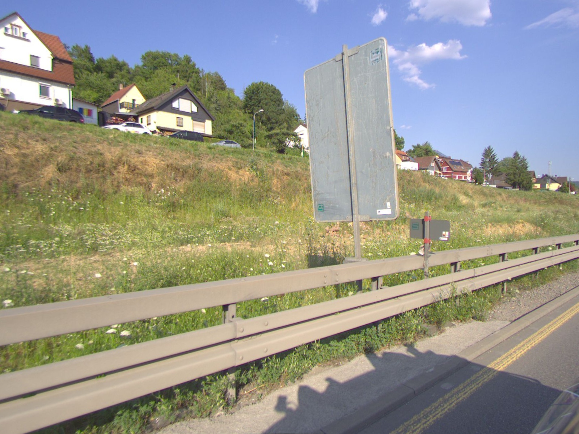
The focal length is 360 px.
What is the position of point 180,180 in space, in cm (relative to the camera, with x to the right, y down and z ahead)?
(-693, -220, 2266)

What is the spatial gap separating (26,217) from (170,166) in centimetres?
1074

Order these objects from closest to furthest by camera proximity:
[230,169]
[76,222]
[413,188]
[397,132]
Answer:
[397,132], [76,222], [230,169], [413,188]

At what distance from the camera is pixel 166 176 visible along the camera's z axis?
70.9 feet

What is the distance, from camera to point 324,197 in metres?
4.84

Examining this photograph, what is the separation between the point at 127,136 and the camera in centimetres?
2577

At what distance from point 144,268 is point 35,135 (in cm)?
1842

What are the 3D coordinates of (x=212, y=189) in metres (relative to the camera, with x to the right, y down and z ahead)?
(-4.74, -1.62, 22.26)

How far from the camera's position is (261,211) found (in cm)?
2223

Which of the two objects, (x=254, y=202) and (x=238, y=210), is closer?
(x=238, y=210)

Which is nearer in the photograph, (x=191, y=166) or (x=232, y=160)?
(x=191, y=166)

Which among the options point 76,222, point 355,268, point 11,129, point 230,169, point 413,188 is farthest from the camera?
point 413,188

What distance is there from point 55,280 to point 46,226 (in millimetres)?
7679

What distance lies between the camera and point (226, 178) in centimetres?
2547

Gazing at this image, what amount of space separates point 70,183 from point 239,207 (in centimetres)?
906

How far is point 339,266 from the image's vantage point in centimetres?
835

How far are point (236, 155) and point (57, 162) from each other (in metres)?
14.9

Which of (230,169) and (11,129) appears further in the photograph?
(230,169)

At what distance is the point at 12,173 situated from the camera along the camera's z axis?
51.8ft

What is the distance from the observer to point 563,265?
356 inches

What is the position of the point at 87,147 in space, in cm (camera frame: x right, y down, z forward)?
(-1164, -385, 2058)

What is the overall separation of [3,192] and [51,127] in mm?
9147

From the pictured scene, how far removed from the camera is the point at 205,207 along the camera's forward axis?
19848 millimetres
